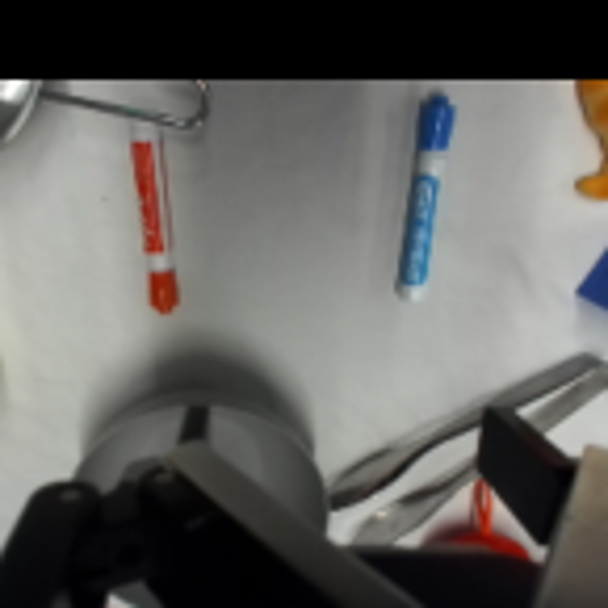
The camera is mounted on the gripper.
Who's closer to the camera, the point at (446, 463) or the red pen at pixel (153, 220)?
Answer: The red pen at pixel (153, 220), by the look of it.
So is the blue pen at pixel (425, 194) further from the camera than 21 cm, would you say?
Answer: Yes.
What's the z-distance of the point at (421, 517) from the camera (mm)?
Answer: Somewhere near 413 mm.
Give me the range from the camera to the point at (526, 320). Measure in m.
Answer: 0.389 m from the camera.
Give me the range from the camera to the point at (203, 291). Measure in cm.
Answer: Depth: 34.3 cm.
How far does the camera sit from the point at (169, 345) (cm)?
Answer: About 35.0 cm from the camera.
